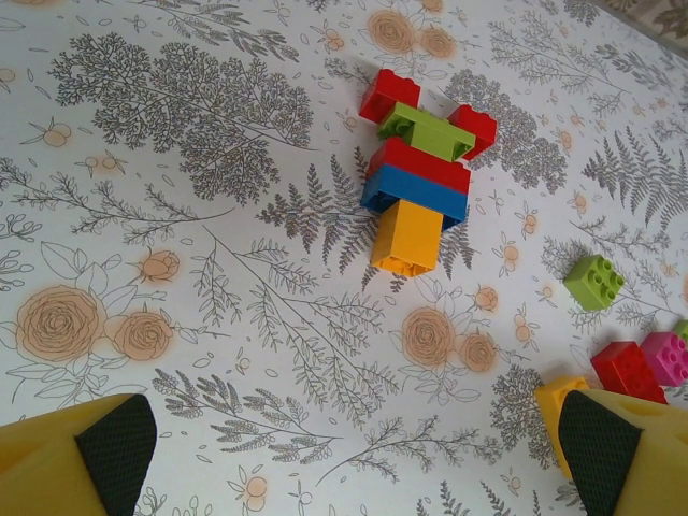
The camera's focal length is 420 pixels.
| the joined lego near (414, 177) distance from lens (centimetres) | 27 |
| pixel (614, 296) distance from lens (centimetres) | 32 |
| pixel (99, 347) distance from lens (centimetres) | 22 |
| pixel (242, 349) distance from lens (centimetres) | 24 |
